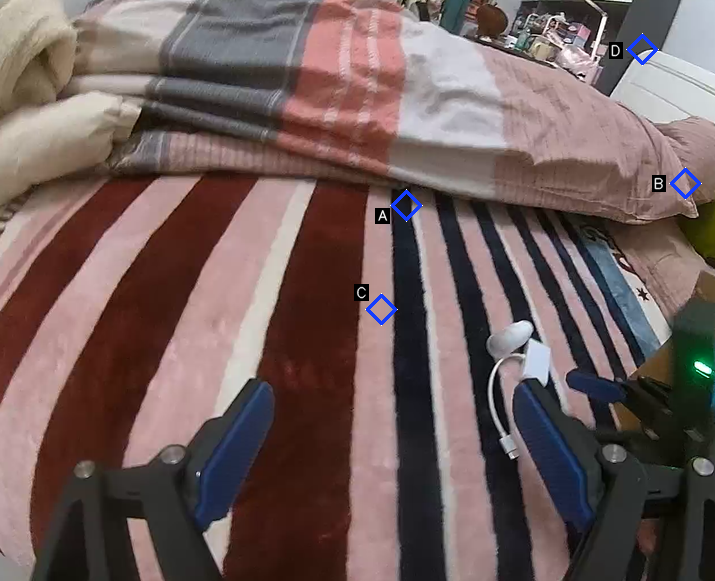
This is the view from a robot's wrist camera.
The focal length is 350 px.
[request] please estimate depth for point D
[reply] 83.9 cm
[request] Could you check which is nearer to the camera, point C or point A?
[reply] point C
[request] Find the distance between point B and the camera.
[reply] 39.6 cm
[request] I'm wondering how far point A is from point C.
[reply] 20.8 cm
